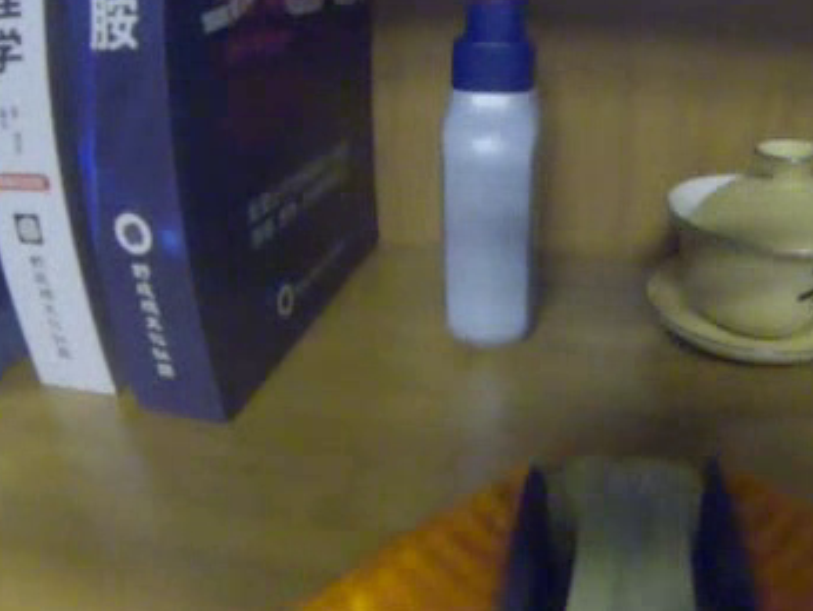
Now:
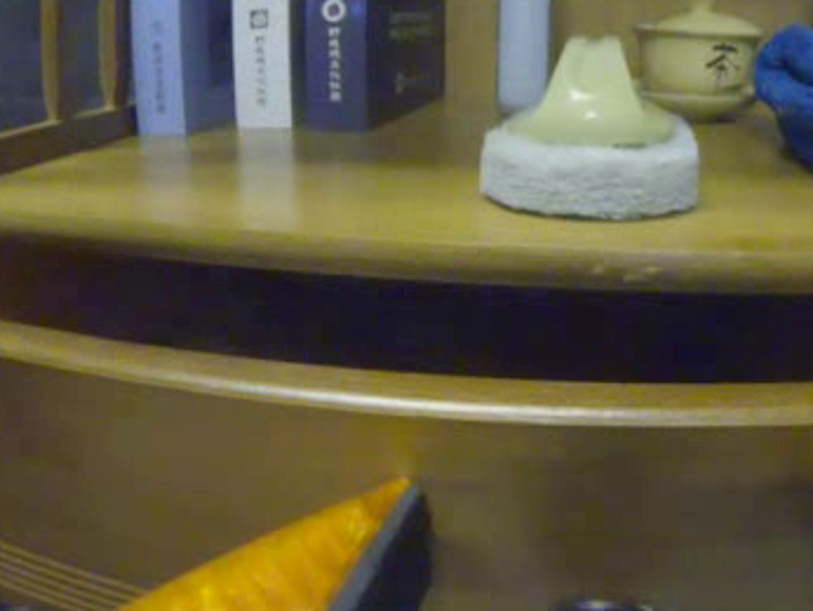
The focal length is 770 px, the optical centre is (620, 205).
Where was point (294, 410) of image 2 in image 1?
out of view
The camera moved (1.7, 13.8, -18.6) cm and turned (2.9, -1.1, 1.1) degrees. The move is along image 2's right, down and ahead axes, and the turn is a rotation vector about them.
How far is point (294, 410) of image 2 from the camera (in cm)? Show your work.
Match in image 1: out of view, so can't triangulate
Depth by eye ≈ 13.4 cm
